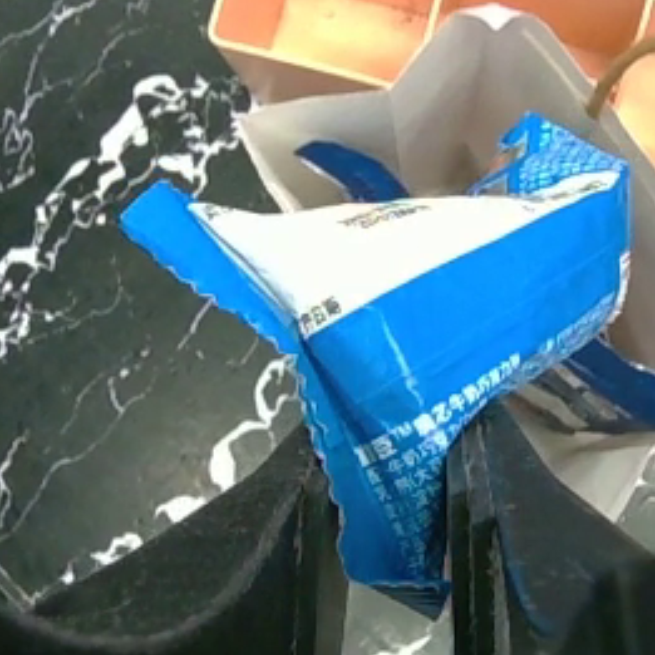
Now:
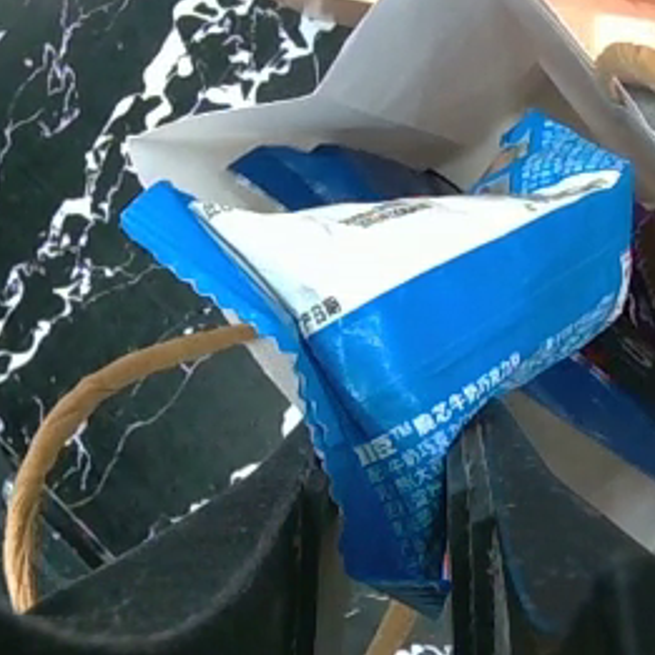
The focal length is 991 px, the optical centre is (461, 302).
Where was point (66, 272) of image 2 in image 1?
[5, 316]
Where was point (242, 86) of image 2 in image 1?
[192, 156]
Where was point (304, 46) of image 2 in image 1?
hidden
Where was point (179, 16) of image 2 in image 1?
[139, 94]
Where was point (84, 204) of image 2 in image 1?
[30, 253]
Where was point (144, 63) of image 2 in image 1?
[101, 132]
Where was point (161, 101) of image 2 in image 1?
[115, 165]
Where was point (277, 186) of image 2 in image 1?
[326, 174]
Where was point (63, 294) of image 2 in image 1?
[0, 337]
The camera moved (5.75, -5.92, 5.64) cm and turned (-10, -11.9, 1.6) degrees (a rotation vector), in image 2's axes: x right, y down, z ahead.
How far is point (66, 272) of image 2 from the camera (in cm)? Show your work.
Same point in image 1: (5, 316)
Lens distortion: small
With the camera's turn undone = (5, 316) rotated by (10, 11.9, -1.6) degrees = (231, 155)
Disparity in x = 231 - 66 = 165 px
Pixels from centre = 231 - 461 = -230 px
Depth = (focal length * move right - pixels from centre * move ahead) / disparity = (991 * 5.75 - (-230) * 5.64) / 165 = (5698.25 - (-1297.2)) / 165 = 6995.45 / 165 = 42.4 cm
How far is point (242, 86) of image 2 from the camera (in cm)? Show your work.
Same point in image 1: (192, 156)
Lens distortion: small
With the camera's turn undone = (192, 156) rotated by (10, 11.9, -1.6) degrees = (392, -14)
Disparity in x = 392 - 242 = 150 px
Pixels from centre = 392 - 461 = -69 px
Depth = (focal length * move right - pixels from centre * move ahead) / disparity = (991 * 5.75 - (-69) * 5.64) / 150 = (5698.25 - (-389.16)) / 150 = 6087.41 / 150 = 40.6 cm
